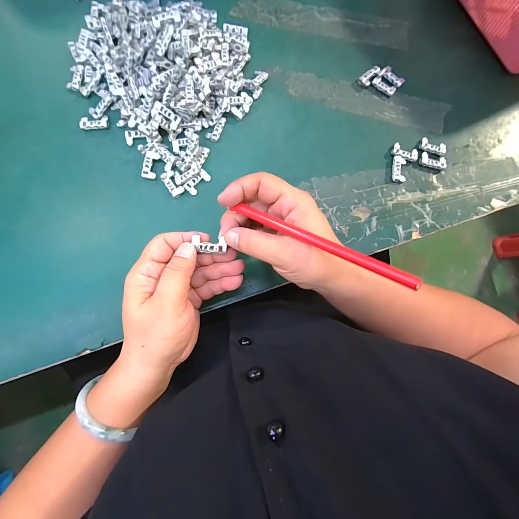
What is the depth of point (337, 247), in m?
0.193
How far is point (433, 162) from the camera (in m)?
0.312
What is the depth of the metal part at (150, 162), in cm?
29.6
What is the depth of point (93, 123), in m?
0.300
